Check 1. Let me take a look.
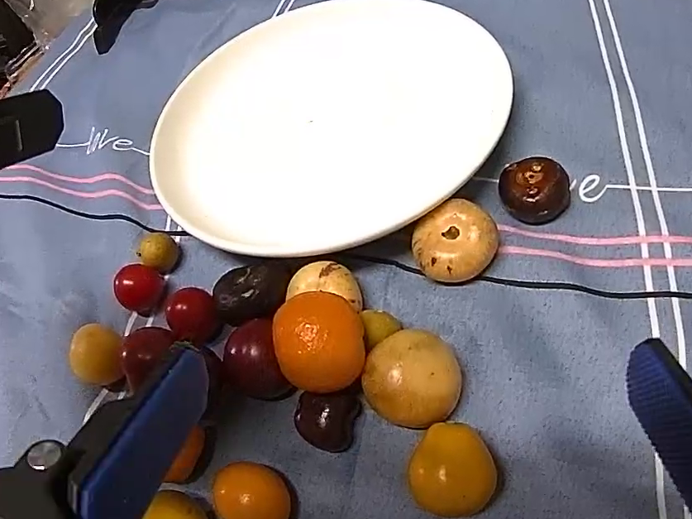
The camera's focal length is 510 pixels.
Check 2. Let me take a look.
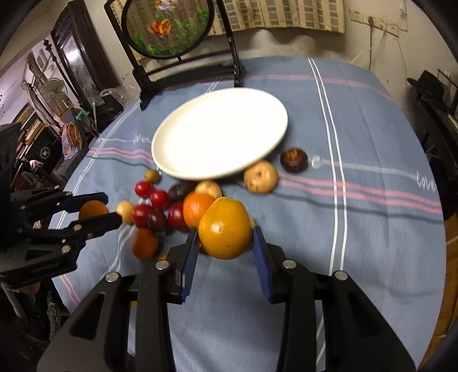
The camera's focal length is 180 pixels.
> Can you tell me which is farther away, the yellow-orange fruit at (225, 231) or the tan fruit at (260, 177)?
the tan fruit
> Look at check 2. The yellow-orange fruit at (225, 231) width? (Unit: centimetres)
approx. 3.6 cm
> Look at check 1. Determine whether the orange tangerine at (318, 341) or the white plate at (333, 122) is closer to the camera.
the orange tangerine
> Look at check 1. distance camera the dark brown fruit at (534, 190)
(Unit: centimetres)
approx. 28.2 cm
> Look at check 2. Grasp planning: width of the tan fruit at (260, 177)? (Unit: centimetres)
approx. 4.6 cm
